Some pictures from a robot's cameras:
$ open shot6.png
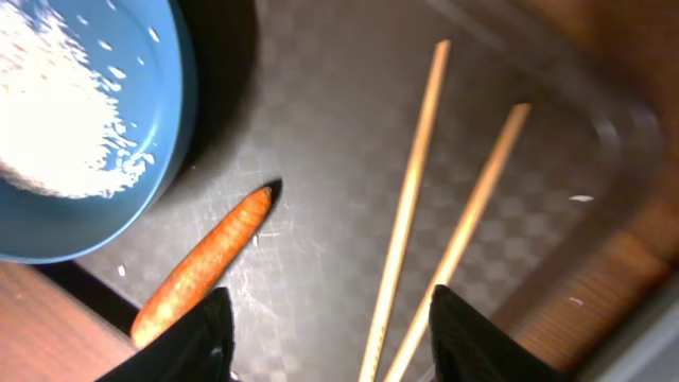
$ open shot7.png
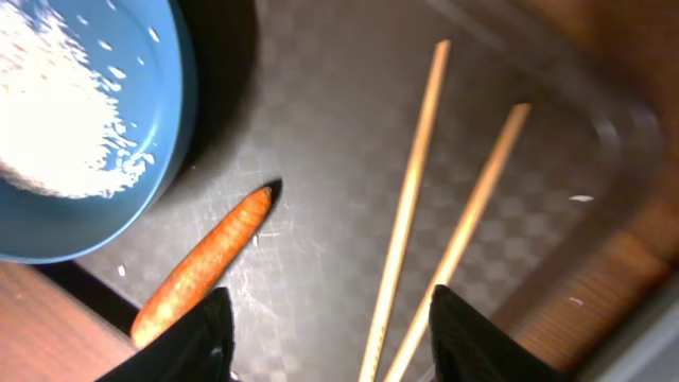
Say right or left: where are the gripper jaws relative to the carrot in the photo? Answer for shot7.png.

right

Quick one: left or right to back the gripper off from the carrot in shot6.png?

right

